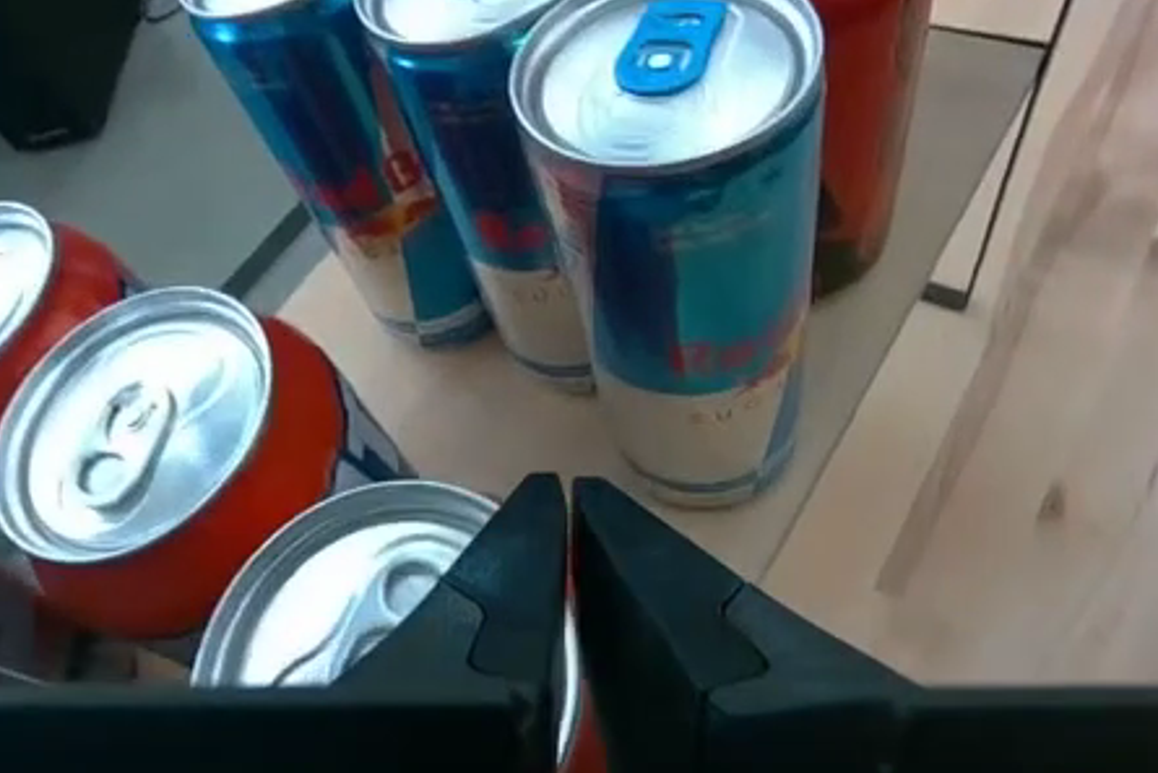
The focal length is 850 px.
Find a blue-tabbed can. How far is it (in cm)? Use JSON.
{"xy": [670, 61], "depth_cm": 14.1}
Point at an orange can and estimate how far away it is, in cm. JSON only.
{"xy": [188, 425], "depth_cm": 14.3}
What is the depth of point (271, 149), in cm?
22.0
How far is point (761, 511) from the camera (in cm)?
23.2
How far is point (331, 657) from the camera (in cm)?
11.1
